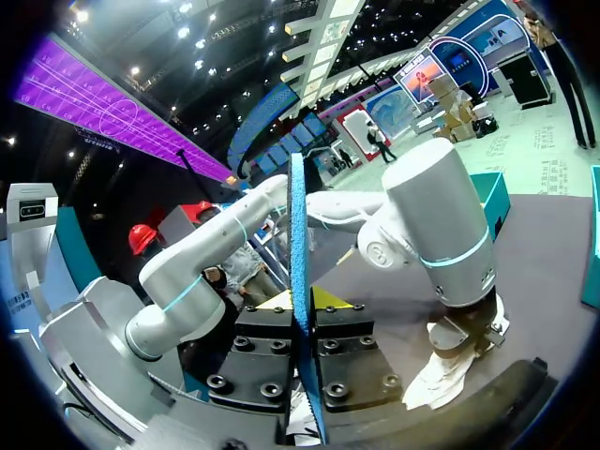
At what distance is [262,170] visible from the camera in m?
8.031

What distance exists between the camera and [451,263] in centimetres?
16.0

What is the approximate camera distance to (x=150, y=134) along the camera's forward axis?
4.799 m

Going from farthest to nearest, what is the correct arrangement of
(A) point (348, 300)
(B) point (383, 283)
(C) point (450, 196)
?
(A) point (348, 300) > (B) point (383, 283) > (C) point (450, 196)

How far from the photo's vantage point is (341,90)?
307.28 inches

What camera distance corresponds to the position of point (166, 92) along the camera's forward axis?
4.028 metres

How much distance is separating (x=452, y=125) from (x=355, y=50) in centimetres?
613.4

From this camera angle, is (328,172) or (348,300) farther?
(328,172)

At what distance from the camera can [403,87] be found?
6296 mm

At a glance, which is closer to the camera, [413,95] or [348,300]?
[348,300]

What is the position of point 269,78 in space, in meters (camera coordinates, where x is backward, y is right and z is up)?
(-6.309, -1.351, 5.342)

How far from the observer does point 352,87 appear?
25.259 feet

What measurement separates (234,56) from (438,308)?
707.9 centimetres

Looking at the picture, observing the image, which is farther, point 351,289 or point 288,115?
point 288,115

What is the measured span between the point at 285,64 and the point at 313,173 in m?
4.635

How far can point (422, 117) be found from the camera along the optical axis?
5604 millimetres

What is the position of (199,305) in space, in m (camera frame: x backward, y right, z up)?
(-0.313, -0.200, -0.170)

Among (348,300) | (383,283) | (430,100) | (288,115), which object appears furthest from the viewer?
(288,115)

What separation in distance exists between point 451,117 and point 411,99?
14.837ft

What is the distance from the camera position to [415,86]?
5746 mm

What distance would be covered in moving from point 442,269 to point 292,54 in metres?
7.888

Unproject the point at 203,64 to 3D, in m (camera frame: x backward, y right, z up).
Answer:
(-4.033, -2.968, 4.485)

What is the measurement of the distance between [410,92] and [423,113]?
53.35 inches
